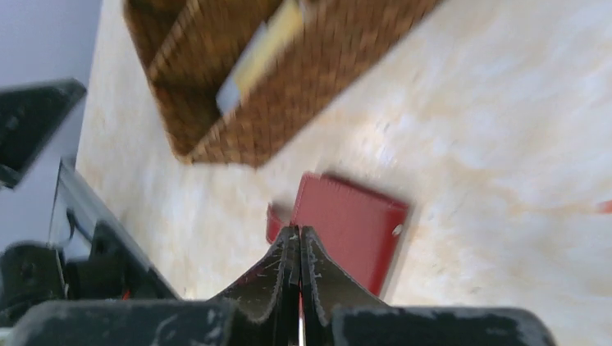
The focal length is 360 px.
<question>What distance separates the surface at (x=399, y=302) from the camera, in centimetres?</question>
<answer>24.5</answer>
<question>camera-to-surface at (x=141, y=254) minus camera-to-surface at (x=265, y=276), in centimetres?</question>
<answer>37.7</answer>
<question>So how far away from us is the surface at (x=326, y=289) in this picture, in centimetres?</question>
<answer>8.1</answer>
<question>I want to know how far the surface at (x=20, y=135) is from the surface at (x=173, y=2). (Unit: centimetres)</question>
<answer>18.5</answer>
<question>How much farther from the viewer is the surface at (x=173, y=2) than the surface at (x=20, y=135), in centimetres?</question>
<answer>9.1</answer>
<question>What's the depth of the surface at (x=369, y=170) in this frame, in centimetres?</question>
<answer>26.6</answer>
